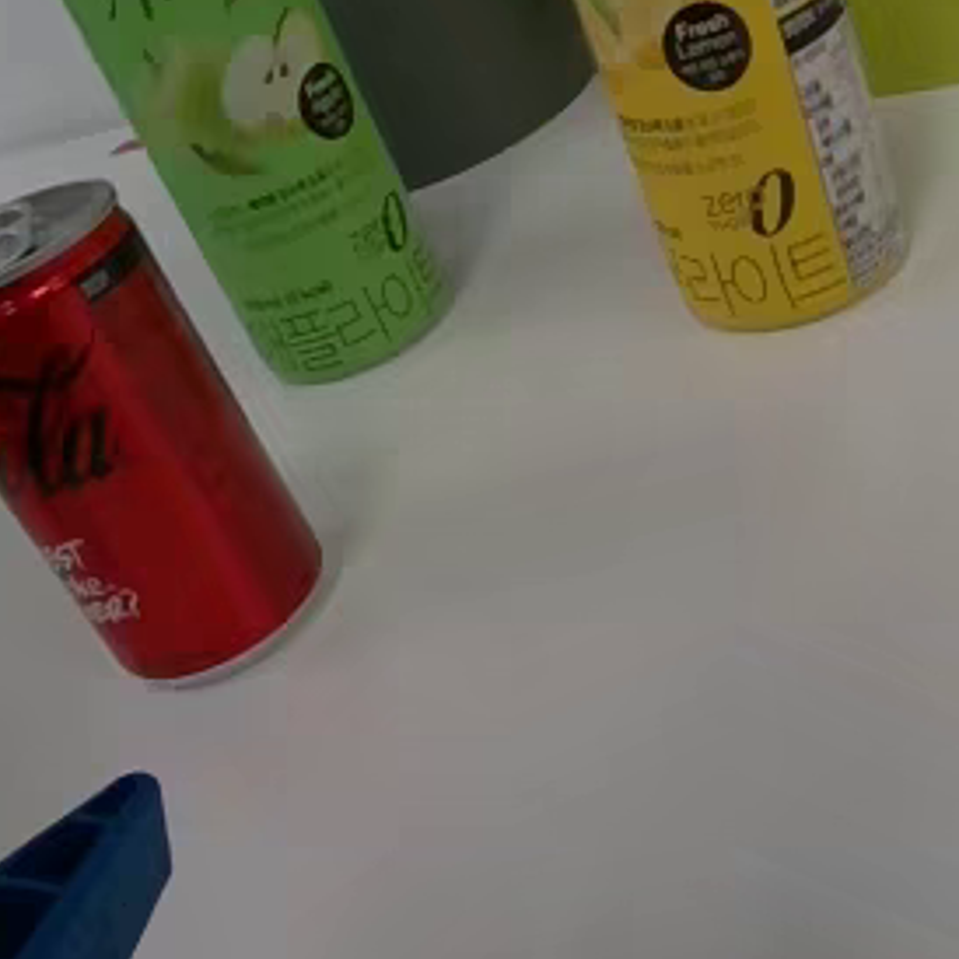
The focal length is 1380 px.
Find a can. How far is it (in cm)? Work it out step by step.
Location: (103, 439)
Endpoints: (9, 502), (218, 369)
Span in pixels = sqrt((218 - 9)**2 + (502 - 369)**2) = 248 px
Real span ~ 5.1 cm
Depth = focal length * real span / span in pixels = 1380 * 5.1 / 248 = 28.4 cm
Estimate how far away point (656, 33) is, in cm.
31.9
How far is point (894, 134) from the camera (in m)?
0.445
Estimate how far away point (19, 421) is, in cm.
27.2
